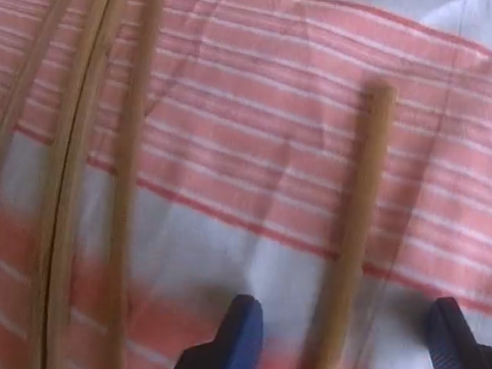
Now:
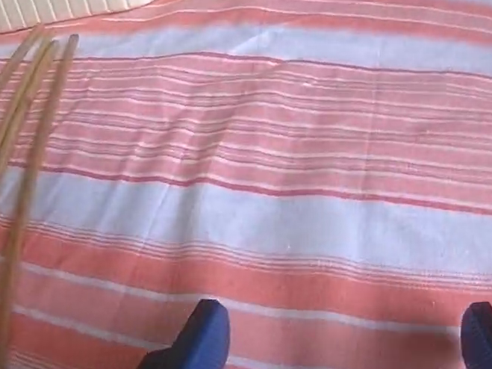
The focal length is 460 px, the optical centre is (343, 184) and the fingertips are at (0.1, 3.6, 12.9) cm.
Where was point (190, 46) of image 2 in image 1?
out of view
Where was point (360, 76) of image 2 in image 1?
out of view
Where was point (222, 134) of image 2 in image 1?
[415, 190]
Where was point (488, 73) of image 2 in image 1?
out of view
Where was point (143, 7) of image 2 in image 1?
out of view
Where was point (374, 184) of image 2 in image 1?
out of view
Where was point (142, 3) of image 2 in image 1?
out of view
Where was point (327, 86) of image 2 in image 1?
out of view
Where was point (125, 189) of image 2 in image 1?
[272, 253]
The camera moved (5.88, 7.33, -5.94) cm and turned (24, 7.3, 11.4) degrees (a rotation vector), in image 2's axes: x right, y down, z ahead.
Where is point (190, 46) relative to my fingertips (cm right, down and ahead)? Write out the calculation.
Match in image 1: out of view, so can't triangulate
Depth by eye ≈ 22.7 cm
Right of the camera ≈ -8.1 cm
Down from the camera ≈ -7.3 cm
From the fingertips = (right, down, depth) − fingertips = (-8.1, -7.3, 22.7) − (0.1, 3.6, 12.9) = (-8.2, -10.9, 9.8) cm
Between the fingers? no
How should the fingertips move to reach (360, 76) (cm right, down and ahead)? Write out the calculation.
Match in image 1: out of view, so can't triangulate
Depth by eye ≈ 20.9 cm
Right of the camera = (x − centre x) × depth / focal length = (360 − 343) × 20.9 / 460 = 0.8 cm
Down from the camera = (y − centre y) × depth / focal length = (76 − 184) × 20.9 / 460 = -4.9 cm
From the fingertips = (right, down, depth) − fingertips = (0.8, -4.9, 20.9) − (0.1, 3.6, 12.9) = (0.7, -8.5, 8.0) cm
Between the fingers? no
